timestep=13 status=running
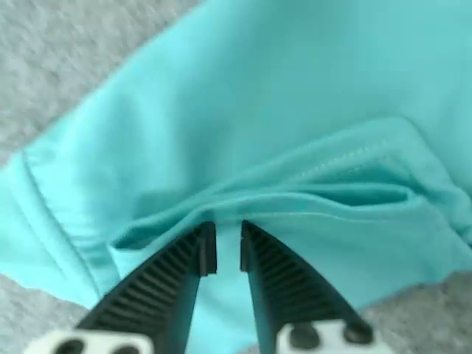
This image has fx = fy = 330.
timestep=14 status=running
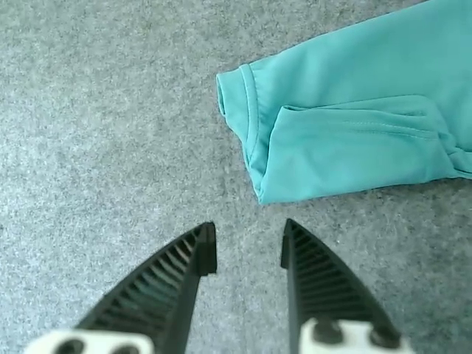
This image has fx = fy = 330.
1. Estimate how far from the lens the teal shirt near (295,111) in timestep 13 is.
approx. 12.3 cm
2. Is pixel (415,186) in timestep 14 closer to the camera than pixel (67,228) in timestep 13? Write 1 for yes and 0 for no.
0
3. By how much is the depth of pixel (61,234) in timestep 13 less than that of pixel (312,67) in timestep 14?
14.1 cm
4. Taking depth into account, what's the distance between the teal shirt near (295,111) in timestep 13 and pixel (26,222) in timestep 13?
approx. 10.2 cm
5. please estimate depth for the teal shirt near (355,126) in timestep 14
approx. 25.2 cm
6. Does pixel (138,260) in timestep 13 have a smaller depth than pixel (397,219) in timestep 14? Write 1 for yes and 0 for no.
1
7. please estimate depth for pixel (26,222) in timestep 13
approx. 11.5 cm
